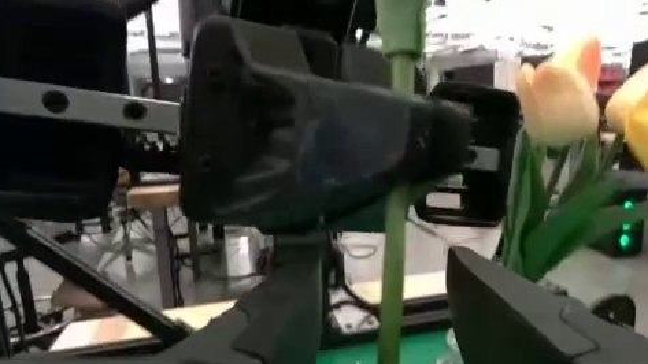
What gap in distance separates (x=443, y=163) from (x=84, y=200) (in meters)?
0.100

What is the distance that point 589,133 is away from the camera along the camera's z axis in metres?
0.224

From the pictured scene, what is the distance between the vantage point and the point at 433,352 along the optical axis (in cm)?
53.4

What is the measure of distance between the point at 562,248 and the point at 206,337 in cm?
24.9

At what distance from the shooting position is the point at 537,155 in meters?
0.247

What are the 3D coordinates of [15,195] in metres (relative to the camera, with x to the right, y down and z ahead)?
(-0.081, 0.004, 0.119)

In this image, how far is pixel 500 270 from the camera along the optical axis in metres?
0.090

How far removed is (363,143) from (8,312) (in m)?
0.580

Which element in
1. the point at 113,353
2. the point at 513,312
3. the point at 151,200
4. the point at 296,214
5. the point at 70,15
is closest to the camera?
the point at 513,312

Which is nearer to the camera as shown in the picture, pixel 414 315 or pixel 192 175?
pixel 192 175

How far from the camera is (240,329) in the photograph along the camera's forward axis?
0.066 meters

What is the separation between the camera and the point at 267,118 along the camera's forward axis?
0.386ft

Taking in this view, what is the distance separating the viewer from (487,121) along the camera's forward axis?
0.571 ft

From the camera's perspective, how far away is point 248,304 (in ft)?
0.248

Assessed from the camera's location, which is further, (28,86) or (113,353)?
(113,353)

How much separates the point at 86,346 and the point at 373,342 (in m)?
0.368

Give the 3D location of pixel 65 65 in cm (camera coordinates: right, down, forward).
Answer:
(-7.1, -3.2, 12.4)

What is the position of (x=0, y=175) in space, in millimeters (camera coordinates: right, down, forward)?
(-84, -1, 118)

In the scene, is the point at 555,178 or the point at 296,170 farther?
the point at 555,178

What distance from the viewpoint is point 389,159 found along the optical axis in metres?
0.082

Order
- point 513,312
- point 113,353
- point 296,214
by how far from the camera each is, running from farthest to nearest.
point 113,353 > point 296,214 > point 513,312

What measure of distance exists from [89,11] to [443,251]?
10.556 feet

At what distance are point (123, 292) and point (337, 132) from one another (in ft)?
1.612
